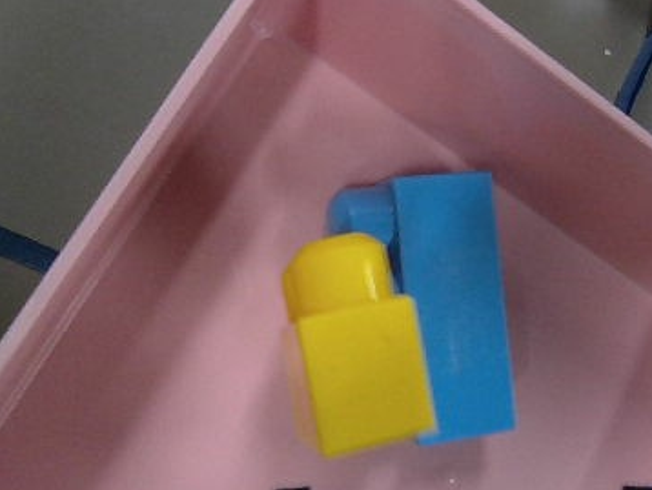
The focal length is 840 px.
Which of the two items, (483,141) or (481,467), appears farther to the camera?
(481,467)

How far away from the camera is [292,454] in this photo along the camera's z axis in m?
0.323

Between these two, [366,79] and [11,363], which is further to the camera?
[366,79]

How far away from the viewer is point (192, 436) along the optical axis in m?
0.314

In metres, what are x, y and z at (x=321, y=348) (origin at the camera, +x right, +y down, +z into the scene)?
(-0.001, 0.031, 0.257)

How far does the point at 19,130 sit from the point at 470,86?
155mm

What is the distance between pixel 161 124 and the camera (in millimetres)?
196

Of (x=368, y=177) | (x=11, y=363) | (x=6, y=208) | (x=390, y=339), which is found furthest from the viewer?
(x=368, y=177)

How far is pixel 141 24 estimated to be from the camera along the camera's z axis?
0.306 m

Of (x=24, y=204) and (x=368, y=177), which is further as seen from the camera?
(x=368, y=177)

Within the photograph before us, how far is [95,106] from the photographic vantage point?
304mm

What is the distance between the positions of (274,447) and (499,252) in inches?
4.58

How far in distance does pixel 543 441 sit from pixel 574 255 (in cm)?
7.8

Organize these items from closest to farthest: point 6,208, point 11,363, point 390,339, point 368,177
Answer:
point 11,363
point 390,339
point 6,208
point 368,177

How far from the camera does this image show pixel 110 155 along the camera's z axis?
30.6 cm

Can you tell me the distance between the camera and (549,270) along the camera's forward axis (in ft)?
1.127

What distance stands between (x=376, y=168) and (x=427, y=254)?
0.044 meters

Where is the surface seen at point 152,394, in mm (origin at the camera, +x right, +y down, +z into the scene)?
(-61, 53, 310)

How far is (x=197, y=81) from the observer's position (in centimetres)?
20.1

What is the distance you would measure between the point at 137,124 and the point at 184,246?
1.84 inches

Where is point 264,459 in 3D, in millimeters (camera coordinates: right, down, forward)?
(-22, 80, 321)

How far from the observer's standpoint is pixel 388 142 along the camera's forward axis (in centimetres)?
32.5

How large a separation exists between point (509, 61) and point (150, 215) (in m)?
0.143
